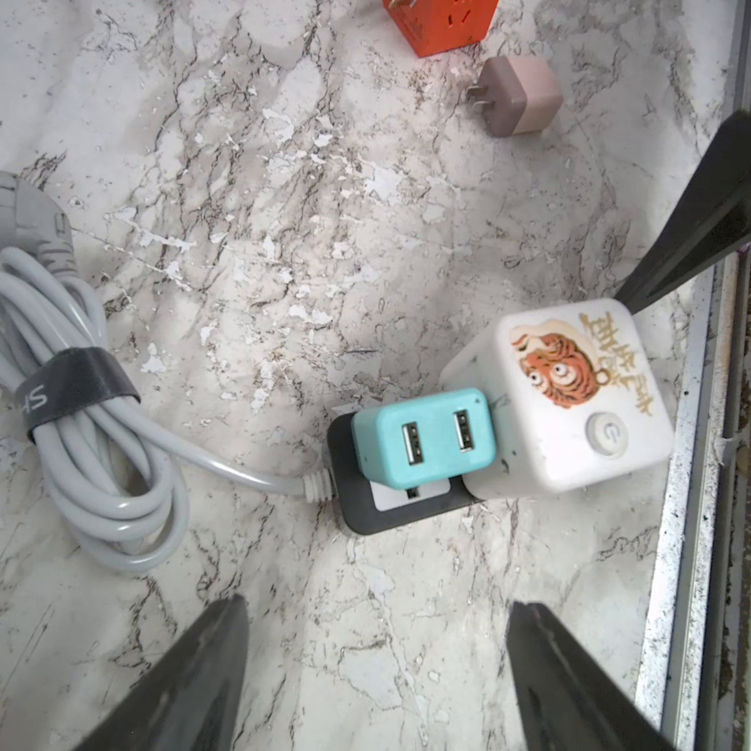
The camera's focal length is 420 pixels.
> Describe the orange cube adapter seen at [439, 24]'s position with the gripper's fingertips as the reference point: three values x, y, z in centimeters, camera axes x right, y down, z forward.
(4.3, -27.8, 19.1)
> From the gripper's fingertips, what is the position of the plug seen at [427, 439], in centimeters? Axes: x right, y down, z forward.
(1.6, -3.3, 3.9)
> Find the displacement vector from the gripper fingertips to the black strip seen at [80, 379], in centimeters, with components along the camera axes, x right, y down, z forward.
(-11.3, -5.1, 6.5)
